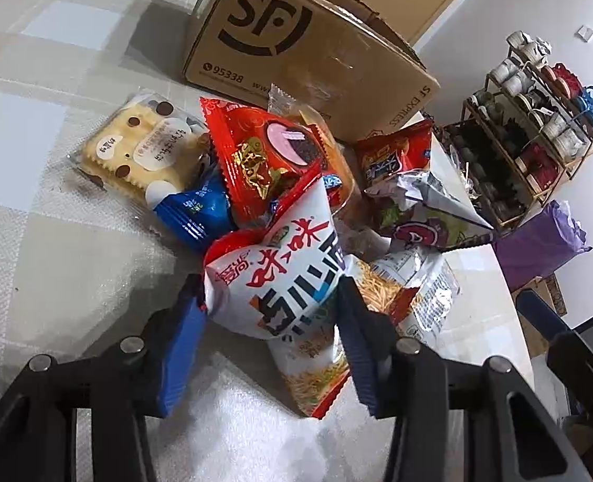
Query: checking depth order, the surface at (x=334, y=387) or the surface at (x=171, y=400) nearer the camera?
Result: Between the surface at (x=334, y=387) and the surface at (x=171, y=400), the one that comes first in depth is the surface at (x=171, y=400).
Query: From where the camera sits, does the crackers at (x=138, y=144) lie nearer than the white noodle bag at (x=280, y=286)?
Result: no
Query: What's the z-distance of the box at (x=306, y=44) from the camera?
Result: The box at (x=306, y=44) has a depth from the camera of 19.9 centimetres.
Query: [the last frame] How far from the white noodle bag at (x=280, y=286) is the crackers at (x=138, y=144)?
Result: The distance of the crackers at (x=138, y=144) from the white noodle bag at (x=280, y=286) is about 10.4 centimetres.
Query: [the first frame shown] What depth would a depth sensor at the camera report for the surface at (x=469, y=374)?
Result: The distance from the camera to the surface at (x=469, y=374) comes out to 7.2 centimetres.
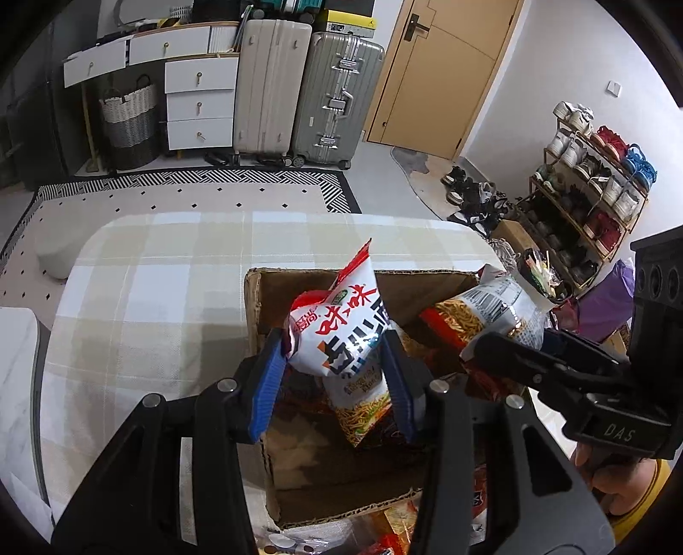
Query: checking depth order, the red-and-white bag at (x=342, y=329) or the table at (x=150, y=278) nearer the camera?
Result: Comparing the red-and-white bag at (x=342, y=329) with the table at (x=150, y=278), the nearer to the camera is the red-and-white bag.
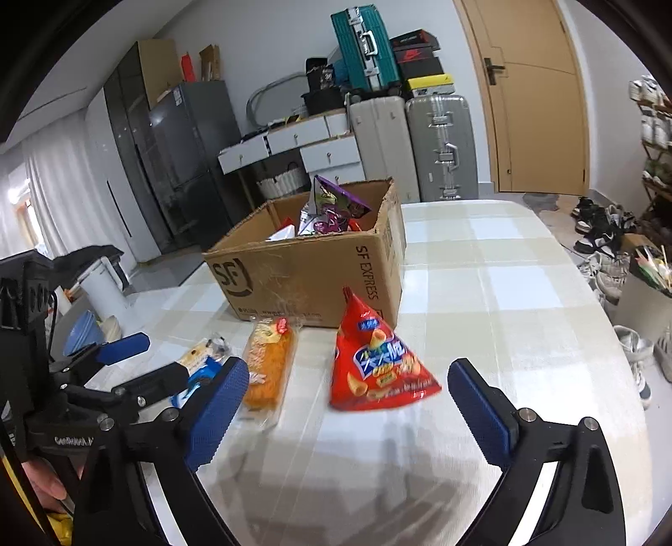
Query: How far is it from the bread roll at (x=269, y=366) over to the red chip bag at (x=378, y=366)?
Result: The Euclidean distance from the bread roll at (x=269, y=366) to the red chip bag at (x=378, y=366) measures 10.3 centimetres.
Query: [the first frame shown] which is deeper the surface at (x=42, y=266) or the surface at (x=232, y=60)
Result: Looking at the surface at (x=42, y=266) and the surface at (x=232, y=60), the one further back is the surface at (x=232, y=60).
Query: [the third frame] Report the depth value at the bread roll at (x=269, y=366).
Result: The depth of the bread roll at (x=269, y=366) is 21.6 centimetres.
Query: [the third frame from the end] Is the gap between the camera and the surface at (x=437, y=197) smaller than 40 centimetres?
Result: yes
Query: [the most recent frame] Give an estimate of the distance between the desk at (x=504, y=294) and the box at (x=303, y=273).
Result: The Euclidean distance from the desk at (x=504, y=294) to the box at (x=303, y=273) measures 21.1 centimetres.
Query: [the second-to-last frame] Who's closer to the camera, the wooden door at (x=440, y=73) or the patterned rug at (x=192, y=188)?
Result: Out of the wooden door at (x=440, y=73) and the patterned rug at (x=192, y=188), closest to the camera is the patterned rug.
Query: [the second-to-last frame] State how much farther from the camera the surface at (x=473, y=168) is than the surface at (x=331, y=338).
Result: The surface at (x=473, y=168) is more remote from the camera than the surface at (x=331, y=338) by 216.6 centimetres.
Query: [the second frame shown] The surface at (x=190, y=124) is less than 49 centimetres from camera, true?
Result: no
